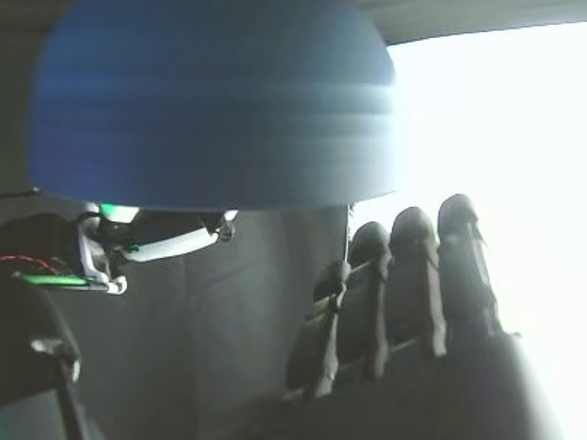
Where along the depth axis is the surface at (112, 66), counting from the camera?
Maybe 11.4 centimeters.

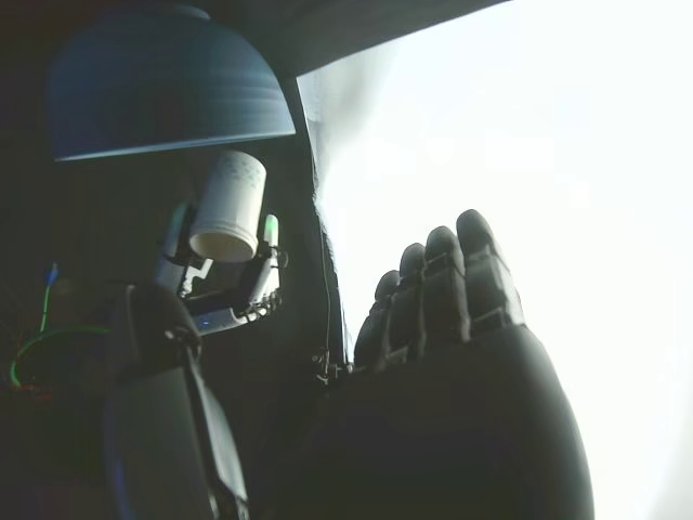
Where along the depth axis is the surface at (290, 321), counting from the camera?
Maybe 60.6 centimeters.

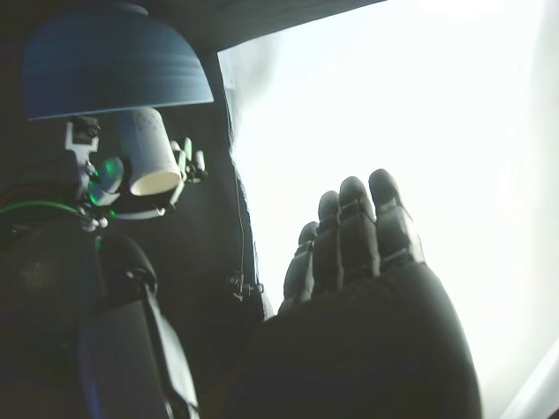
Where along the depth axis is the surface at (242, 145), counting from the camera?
Maybe 53.6 centimeters.

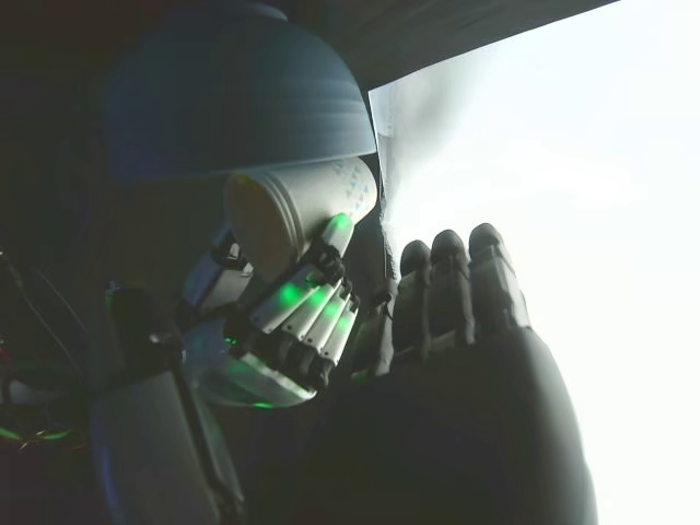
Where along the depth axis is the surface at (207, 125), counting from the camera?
Maybe 12.2 centimeters.

